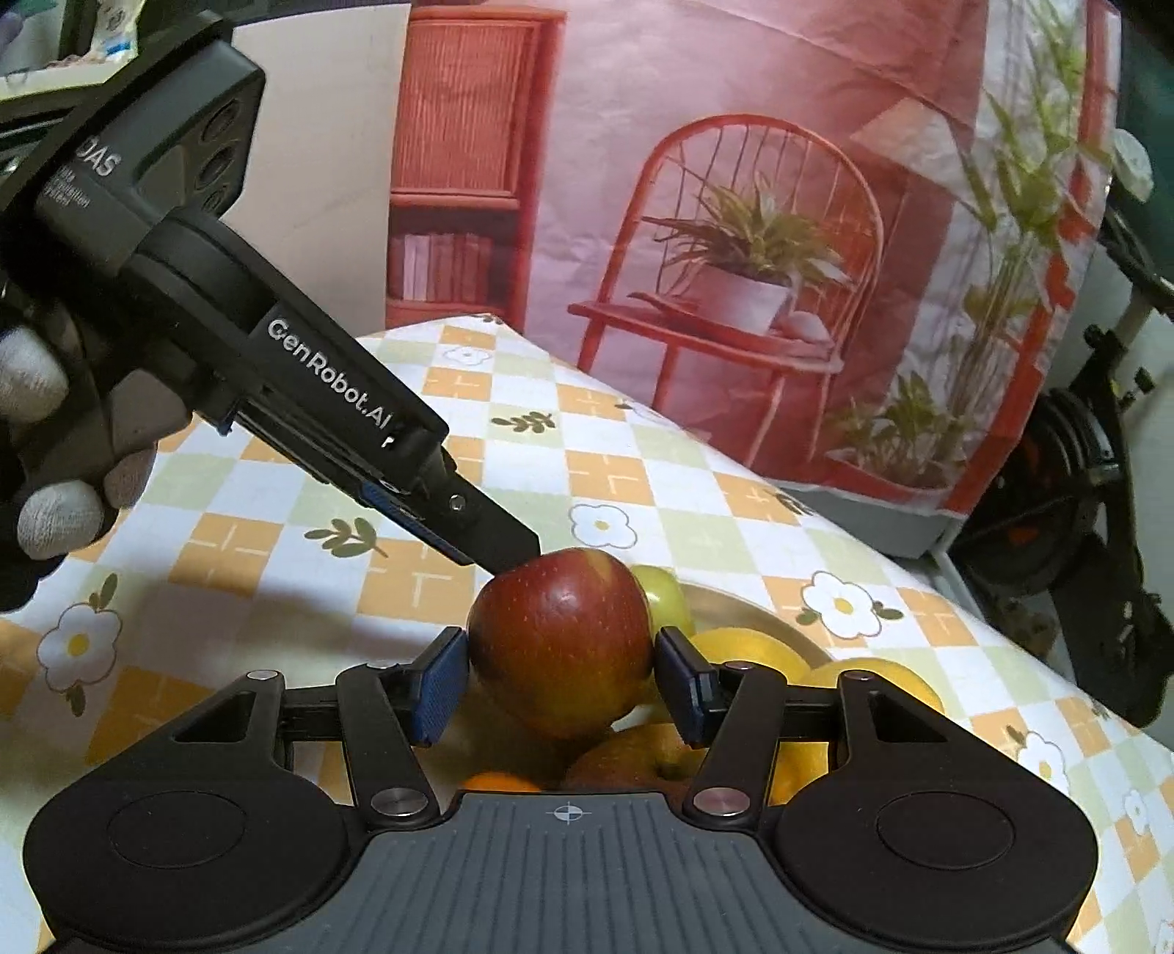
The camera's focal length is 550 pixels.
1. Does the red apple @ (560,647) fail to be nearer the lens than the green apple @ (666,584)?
no
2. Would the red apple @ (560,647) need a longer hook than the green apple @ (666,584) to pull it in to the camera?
no
